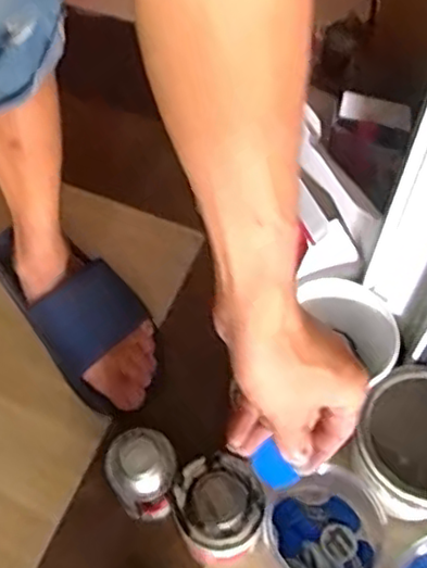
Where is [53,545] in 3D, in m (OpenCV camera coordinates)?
(-0.165, 0.268, 0.739)

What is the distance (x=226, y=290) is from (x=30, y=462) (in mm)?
464

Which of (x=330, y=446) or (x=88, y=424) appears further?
(x=88, y=424)

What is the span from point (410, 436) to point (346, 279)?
16.1 cm

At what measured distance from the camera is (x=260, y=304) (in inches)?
15.76

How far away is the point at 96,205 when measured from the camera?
928mm

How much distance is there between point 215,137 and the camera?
33.8cm

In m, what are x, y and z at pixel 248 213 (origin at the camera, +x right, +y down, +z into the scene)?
(0.018, -0.037, 0.369)

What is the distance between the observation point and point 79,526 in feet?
2.451

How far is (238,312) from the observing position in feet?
1.355

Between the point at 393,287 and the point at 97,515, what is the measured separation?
0.385 m

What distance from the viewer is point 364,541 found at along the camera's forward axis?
0.723 metres

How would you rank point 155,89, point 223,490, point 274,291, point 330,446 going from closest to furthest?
point 155,89 < point 274,291 < point 330,446 < point 223,490

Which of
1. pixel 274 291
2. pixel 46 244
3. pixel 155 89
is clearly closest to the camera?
pixel 155 89

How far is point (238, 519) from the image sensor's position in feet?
2.132

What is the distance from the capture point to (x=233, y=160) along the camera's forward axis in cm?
34.8

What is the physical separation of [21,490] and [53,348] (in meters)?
0.156

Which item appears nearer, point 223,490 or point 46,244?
point 223,490

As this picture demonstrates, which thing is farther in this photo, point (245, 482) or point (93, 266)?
point (93, 266)

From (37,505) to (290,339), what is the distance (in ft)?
1.509

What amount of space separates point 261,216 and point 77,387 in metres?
0.490

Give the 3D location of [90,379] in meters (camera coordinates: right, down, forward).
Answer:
(-0.135, 0.104, 0.774)

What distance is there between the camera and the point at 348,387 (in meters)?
0.440
